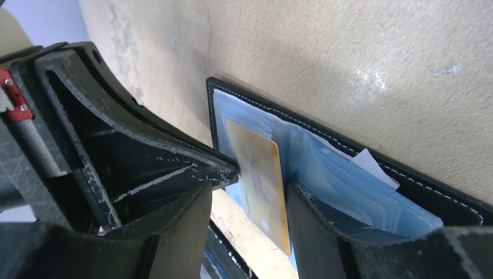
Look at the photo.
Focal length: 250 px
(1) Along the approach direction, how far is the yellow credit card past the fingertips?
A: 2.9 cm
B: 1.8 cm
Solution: B: 1.8 cm
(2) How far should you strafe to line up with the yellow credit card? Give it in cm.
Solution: right by 0.5 cm
